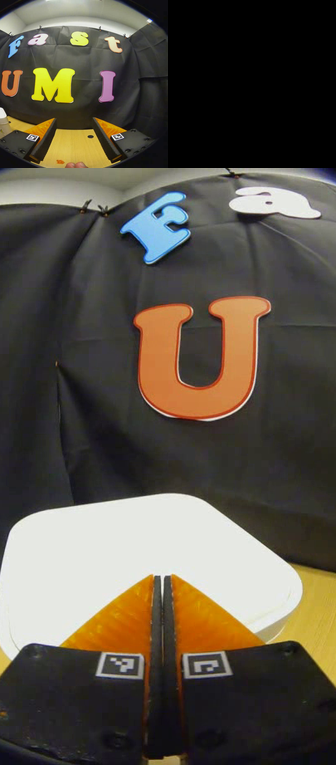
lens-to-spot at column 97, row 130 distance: 0.106 m
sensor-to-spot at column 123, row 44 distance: 0.761 m
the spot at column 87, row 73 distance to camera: 0.625 m
